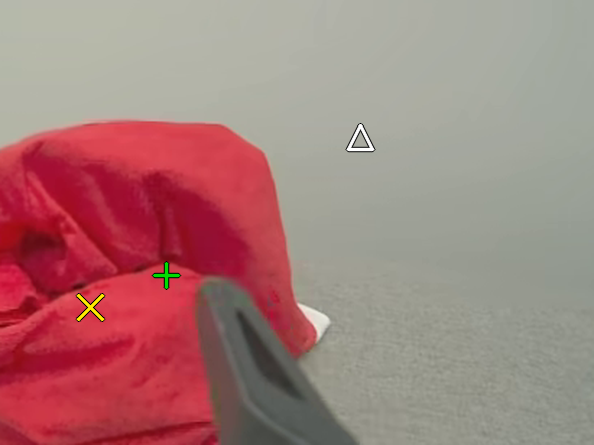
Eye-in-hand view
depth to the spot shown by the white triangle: 75 centimetres
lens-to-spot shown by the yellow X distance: 24 centimetres
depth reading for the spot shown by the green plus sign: 28 centimetres
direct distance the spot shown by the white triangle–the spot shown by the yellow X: 54 centimetres
